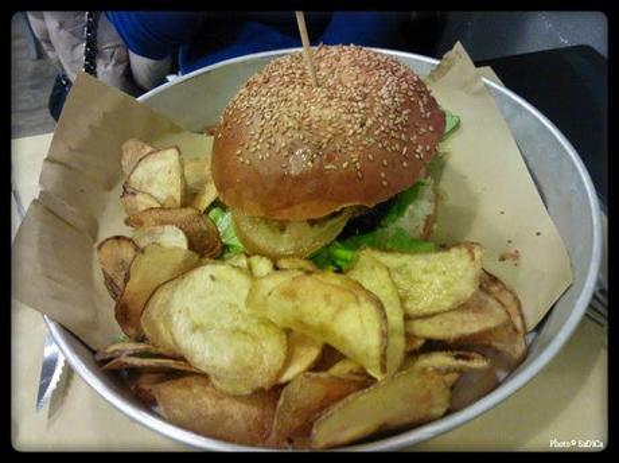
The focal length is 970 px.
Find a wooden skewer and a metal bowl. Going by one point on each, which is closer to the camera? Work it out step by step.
Wooden skewer: at (306, 46), depth ~ 43.4 cm
Metal bowl: at (542, 166), depth ~ 50.0 cm
Depths: 43.4 < 50.0
Answer: wooden skewer
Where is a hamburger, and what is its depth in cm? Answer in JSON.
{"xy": [326, 156], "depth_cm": 43.1}
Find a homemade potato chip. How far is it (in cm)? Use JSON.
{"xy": [217, 329], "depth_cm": 40.7}
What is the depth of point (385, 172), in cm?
43.6
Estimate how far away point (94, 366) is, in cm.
42.6
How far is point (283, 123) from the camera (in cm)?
43.8
